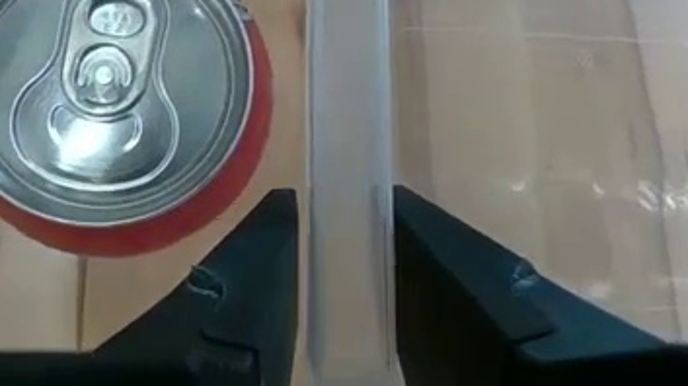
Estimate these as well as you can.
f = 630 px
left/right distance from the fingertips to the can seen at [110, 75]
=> Left by 0.04 meters.
